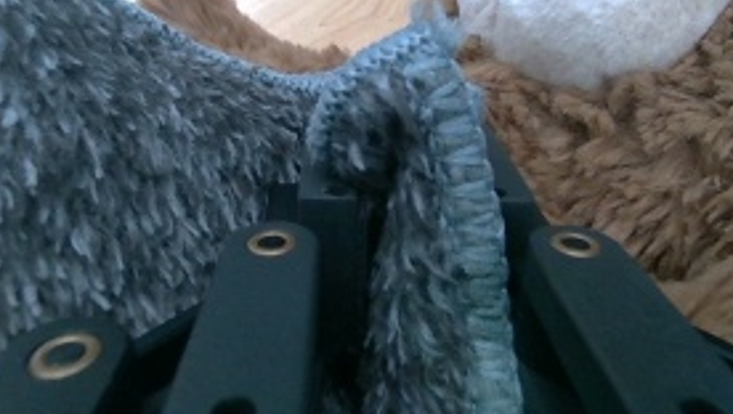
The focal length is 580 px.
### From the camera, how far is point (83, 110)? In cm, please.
About 10.3 centimetres.

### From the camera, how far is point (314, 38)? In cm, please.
About 27.2 centimetres.

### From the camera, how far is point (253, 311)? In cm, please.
About 6.6 centimetres.

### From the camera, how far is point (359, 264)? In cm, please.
About 9.1 centimetres.

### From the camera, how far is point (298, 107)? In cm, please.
About 12.5 centimetres.

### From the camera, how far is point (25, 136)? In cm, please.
About 9.7 centimetres.

